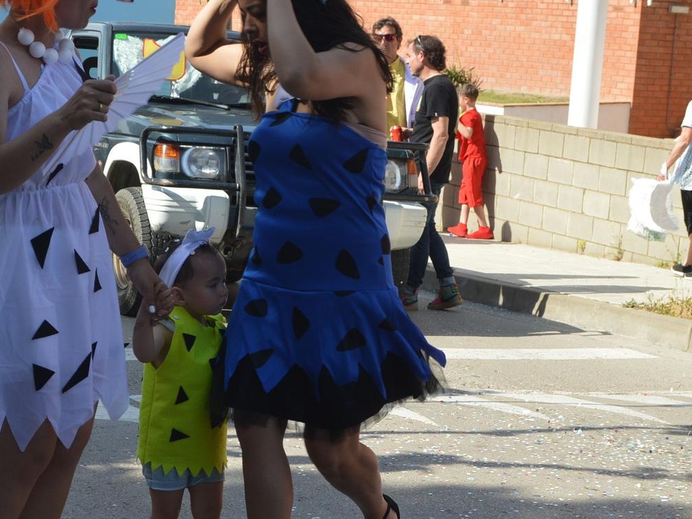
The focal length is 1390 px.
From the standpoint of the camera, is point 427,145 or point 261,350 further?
point 427,145

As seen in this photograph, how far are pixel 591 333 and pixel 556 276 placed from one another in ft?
6.66

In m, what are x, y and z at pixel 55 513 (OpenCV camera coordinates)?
(-0.76, 0.66, 3.56)

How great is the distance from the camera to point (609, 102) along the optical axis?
79.0 ft

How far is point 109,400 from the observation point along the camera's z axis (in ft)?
11.7

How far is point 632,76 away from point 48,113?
70.9 feet

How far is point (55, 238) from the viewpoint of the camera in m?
3.39

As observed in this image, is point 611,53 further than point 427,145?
Yes

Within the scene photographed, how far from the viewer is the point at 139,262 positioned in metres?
3.66

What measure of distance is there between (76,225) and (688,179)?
9234mm

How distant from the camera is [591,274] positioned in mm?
11963

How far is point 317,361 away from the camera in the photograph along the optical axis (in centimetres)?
364

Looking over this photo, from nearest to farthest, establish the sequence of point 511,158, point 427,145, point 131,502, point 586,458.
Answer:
point 131,502, point 586,458, point 427,145, point 511,158

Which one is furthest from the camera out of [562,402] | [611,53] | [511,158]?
[611,53]

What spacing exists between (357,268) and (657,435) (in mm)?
3234

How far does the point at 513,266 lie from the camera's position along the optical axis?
40.3 ft

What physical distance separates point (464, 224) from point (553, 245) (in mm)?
1175

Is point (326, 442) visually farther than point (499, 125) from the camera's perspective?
No

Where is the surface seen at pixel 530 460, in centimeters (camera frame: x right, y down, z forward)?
(77, 85, 588)

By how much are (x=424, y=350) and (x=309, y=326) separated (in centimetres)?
42

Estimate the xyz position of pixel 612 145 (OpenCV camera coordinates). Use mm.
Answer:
(2477, -1063, 13068)

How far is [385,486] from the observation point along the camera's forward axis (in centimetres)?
533

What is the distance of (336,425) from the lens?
12.1 ft
